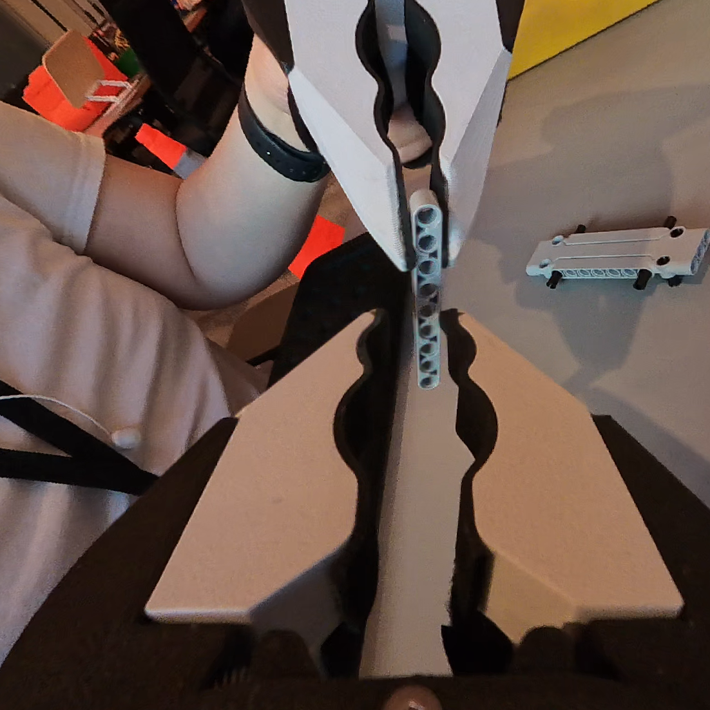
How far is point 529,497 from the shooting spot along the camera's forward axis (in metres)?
0.076

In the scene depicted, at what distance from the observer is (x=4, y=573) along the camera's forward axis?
0.276m

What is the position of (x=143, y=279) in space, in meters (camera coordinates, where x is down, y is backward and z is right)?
(-0.059, -0.433, -0.159)

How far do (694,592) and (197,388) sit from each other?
0.362 meters

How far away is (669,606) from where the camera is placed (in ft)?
0.193

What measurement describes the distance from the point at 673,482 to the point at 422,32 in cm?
14.6

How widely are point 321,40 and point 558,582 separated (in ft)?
0.495

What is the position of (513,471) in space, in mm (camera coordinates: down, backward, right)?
(19, -81, 26)

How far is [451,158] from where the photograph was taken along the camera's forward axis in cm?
13.4

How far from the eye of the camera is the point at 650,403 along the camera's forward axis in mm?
196

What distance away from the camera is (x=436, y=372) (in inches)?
6.65

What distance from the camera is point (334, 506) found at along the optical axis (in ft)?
0.257

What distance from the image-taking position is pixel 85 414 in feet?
1.072

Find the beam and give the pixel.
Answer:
(428, 343)
